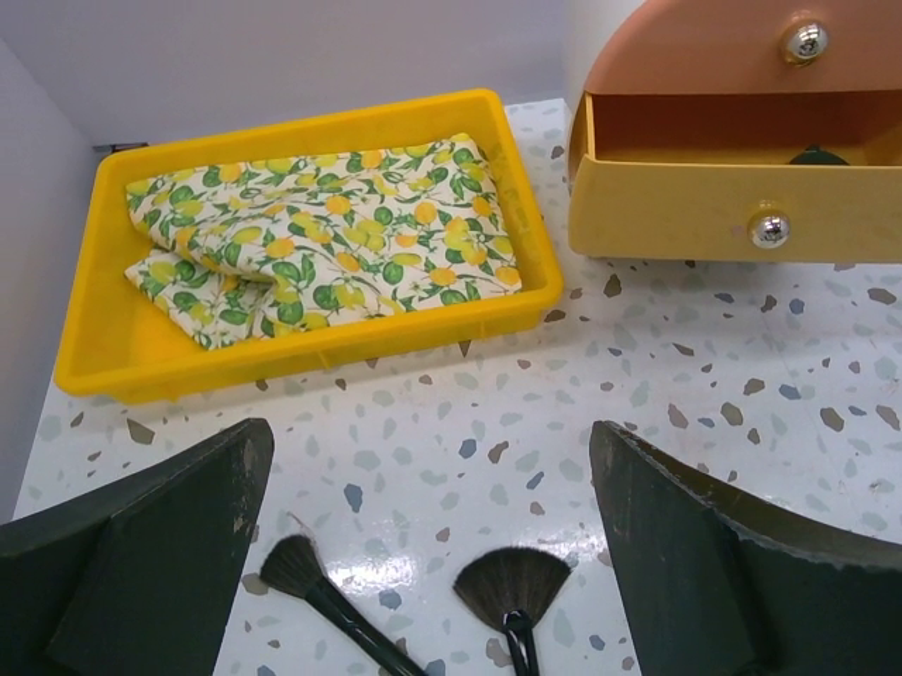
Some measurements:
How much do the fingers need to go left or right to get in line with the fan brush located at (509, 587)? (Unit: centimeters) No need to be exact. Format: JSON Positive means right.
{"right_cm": 4}
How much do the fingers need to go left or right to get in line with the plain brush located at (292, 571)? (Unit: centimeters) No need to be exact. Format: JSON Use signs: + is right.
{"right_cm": -10}
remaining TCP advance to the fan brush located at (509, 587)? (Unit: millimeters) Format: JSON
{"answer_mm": 34}
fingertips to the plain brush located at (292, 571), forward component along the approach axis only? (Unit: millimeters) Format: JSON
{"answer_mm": 48}
